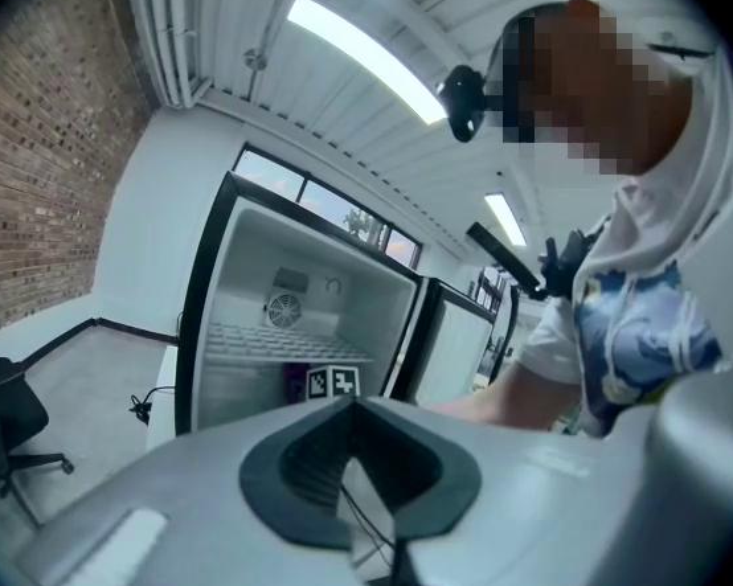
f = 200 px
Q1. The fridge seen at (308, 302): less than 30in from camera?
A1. yes

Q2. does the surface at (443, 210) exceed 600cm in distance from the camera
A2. no

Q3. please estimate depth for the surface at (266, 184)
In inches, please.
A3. approximately 82in

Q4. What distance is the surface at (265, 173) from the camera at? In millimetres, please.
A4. approximately 2052mm

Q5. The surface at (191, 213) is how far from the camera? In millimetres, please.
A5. approximately 1551mm

